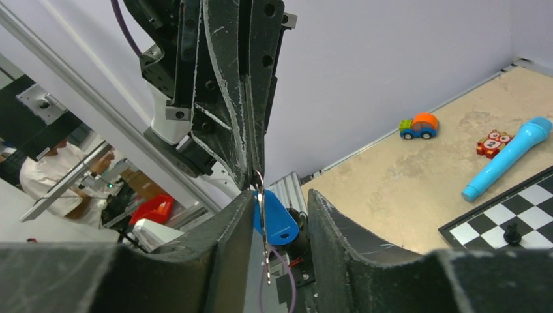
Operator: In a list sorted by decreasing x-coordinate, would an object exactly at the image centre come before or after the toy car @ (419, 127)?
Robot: after
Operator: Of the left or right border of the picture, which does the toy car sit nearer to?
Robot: right
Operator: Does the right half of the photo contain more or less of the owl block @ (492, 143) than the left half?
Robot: more
